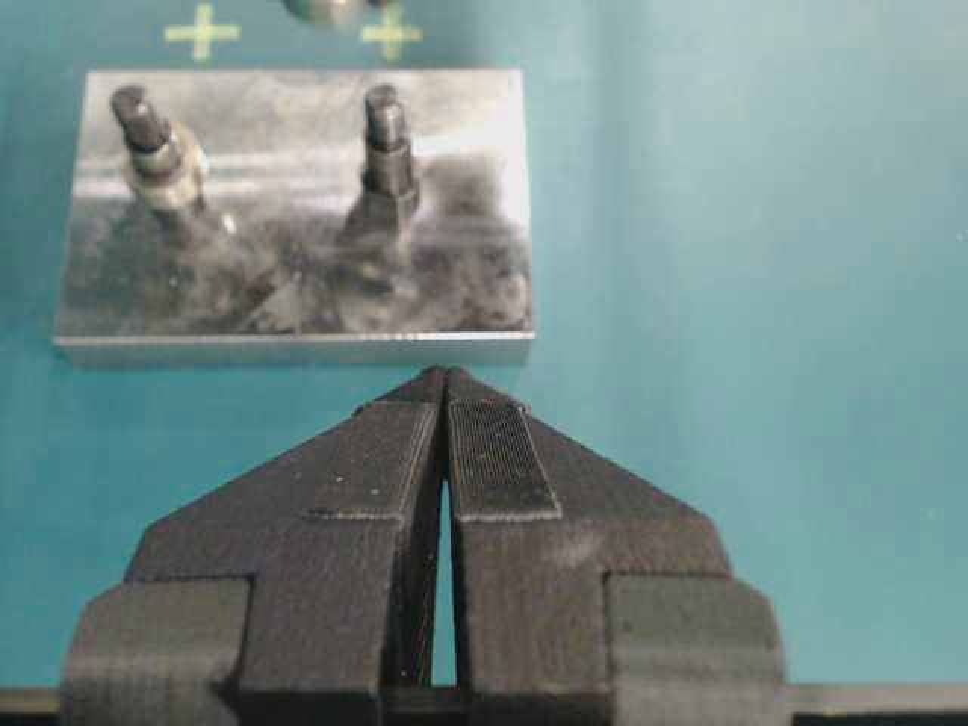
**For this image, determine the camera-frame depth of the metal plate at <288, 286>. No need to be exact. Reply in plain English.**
Maybe 30 centimetres.

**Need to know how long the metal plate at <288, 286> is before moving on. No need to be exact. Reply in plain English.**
Estimated 14 centimetres.

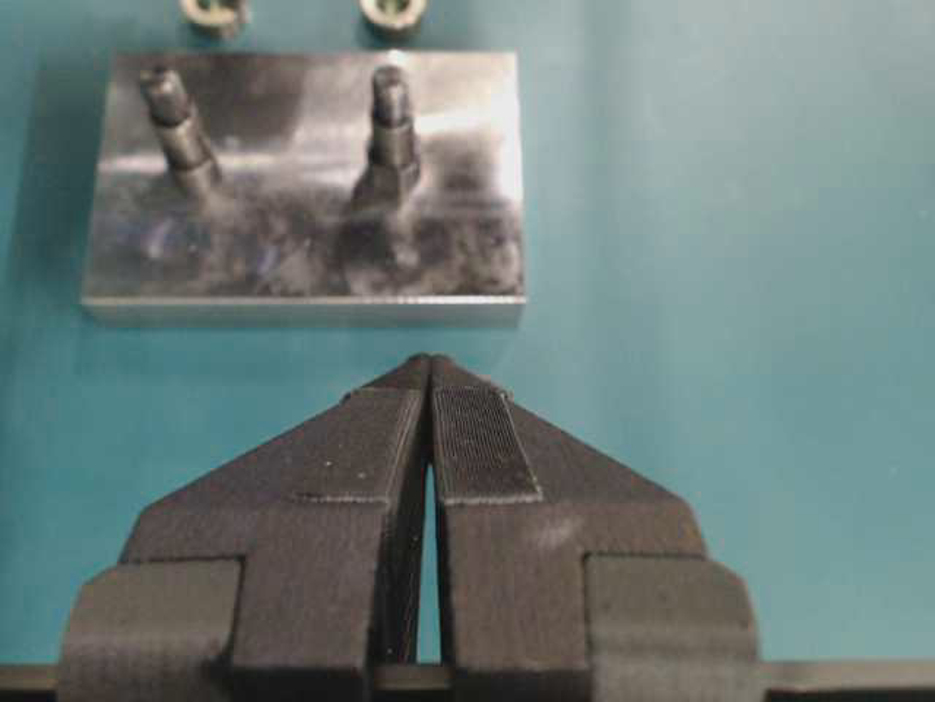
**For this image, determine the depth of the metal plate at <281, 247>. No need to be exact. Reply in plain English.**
Maybe 31 centimetres.

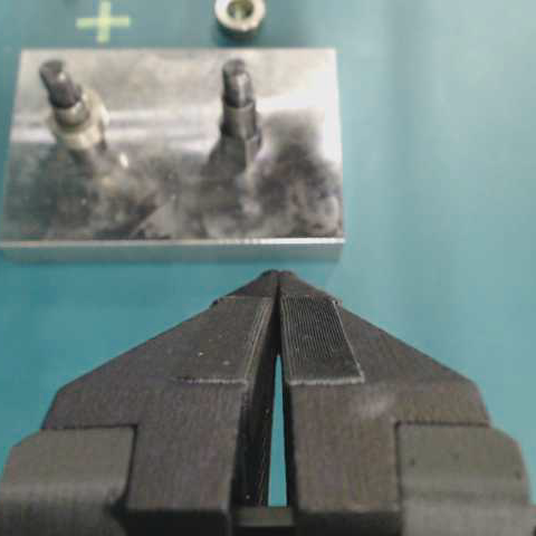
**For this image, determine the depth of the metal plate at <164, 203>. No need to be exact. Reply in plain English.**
Maybe 30 centimetres.

